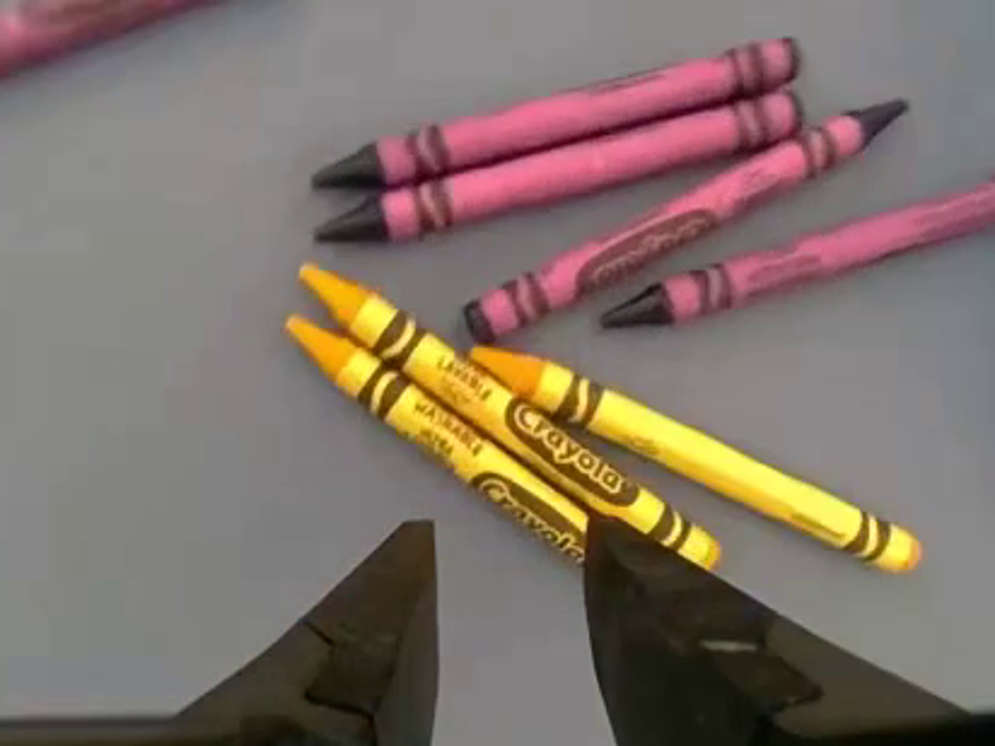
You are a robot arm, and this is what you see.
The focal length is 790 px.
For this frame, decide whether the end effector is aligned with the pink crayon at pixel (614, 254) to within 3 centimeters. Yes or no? no
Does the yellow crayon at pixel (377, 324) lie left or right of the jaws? left
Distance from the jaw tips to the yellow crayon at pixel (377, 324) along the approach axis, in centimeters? 4.5 centimeters
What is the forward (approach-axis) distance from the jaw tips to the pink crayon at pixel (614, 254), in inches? 2.0 inches
